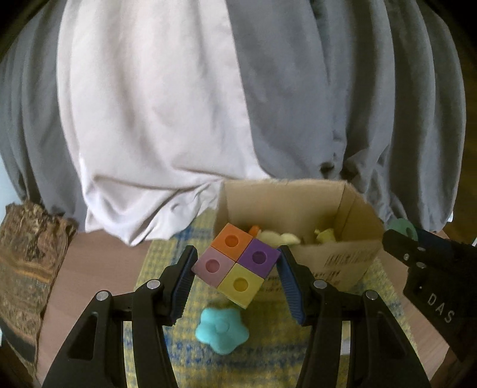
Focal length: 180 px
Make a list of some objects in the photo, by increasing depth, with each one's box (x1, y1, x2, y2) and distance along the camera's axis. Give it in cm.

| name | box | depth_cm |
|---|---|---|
| orange toy | [210, 223, 253, 262] | 11.1 |
| turquoise flower toy | [195, 308, 249, 355] | 21.8 |
| pale yellow toy | [256, 230, 301, 248] | 30.7 |
| pale yellow toy | [315, 228, 336, 244] | 32.8 |
| cardboard box | [214, 180, 383, 300] | 33.0 |
| orange toy | [248, 225, 261, 238] | 34.8 |

